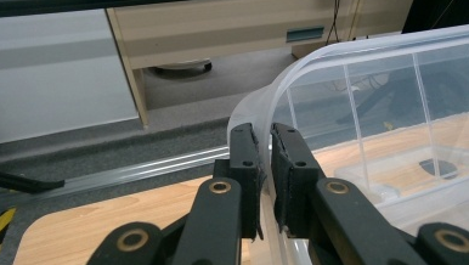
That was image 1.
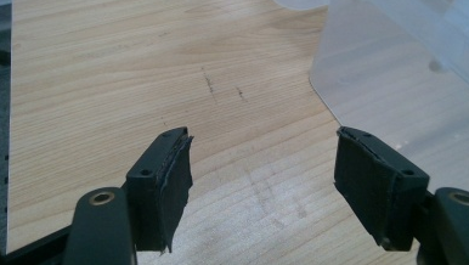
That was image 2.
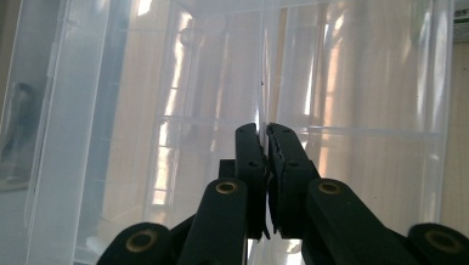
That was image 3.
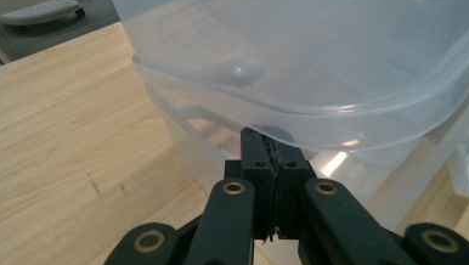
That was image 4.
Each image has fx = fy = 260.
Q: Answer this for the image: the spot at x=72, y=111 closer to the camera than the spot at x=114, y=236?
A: No
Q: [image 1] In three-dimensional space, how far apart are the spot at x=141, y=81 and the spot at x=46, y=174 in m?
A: Straight-line distance, the spot at x=141, y=81 to the spot at x=46, y=174: 0.65m.
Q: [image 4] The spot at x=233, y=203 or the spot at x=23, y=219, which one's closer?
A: Between the spot at x=23, y=219 and the spot at x=233, y=203, the lens is nearest to the spot at x=233, y=203.
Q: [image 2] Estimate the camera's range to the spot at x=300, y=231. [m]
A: From where the picture was taken, the spot at x=300, y=231 is about 0.16m away.
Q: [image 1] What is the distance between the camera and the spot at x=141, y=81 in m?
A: Along the camera's viewing axis, the spot at x=141, y=81 is 1.48m out.
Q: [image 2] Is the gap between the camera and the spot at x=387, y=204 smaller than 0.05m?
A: No
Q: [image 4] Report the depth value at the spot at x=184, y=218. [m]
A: The distance between the lens and the spot at x=184, y=218 is 0.23m.
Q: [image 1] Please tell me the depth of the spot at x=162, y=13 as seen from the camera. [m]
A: Judging by eye, the spot at x=162, y=13 is 1.09m from the camera.
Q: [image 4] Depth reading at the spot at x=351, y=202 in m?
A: From where the picture was taken, the spot at x=351, y=202 is about 0.07m away.
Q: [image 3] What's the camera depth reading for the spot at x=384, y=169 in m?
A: The picture puts the spot at x=384, y=169 at a depth of 0.25m.
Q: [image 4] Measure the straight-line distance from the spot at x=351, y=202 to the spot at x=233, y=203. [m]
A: The actual distance between the spot at x=351, y=202 and the spot at x=233, y=203 is close to 0.03m.
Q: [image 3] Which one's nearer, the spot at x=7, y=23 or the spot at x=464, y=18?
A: Of the two, the spot at x=7, y=23 and the spot at x=464, y=18, the one nearest the camera is the spot at x=464, y=18.
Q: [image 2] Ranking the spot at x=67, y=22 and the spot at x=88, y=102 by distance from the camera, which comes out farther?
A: Between the spot at x=67, y=22 and the spot at x=88, y=102, the greater distance from the camera belongs to the spot at x=67, y=22.
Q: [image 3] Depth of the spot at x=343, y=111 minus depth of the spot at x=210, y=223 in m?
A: The depth of the spot at x=343, y=111 minus the depth of the spot at x=210, y=223 comes out to 0.19m.
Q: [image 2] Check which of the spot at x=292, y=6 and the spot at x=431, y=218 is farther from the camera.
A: Of the spot at x=292, y=6 and the spot at x=431, y=218, the more remote from the camera is the spot at x=292, y=6.
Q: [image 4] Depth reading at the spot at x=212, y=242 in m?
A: The spot at x=212, y=242 has a depth from the camera of 0.05m.
